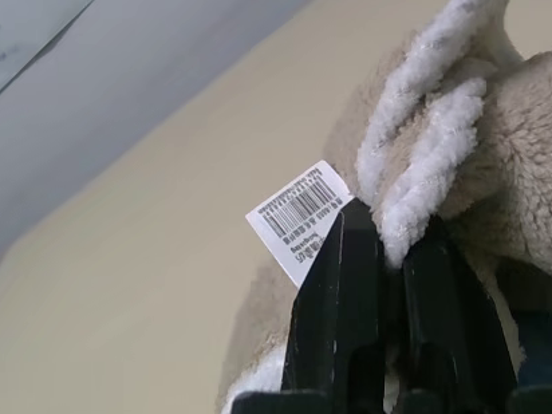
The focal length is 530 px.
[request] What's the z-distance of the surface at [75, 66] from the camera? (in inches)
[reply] 47.4 in.
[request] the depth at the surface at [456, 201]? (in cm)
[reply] 10.4 cm.
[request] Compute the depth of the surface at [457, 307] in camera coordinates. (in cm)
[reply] 8.1 cm.
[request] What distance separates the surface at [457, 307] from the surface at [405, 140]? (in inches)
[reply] 1.5 in.
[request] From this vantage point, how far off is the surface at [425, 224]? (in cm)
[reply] 9.7 cm.
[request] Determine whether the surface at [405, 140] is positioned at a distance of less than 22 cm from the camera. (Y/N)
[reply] Y.
